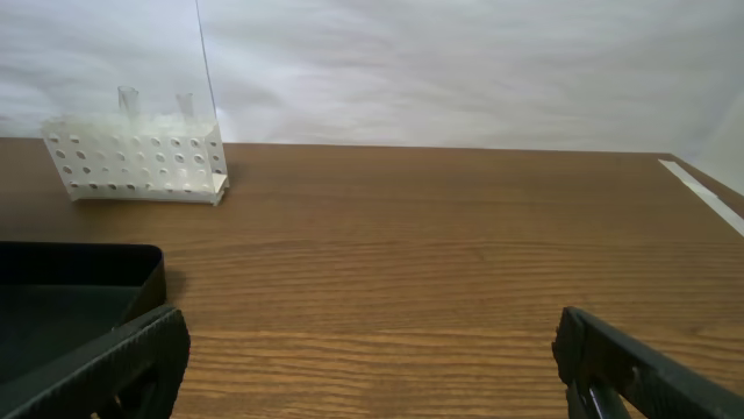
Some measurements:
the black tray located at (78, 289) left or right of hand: Left
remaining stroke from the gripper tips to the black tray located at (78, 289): 0.15 meters
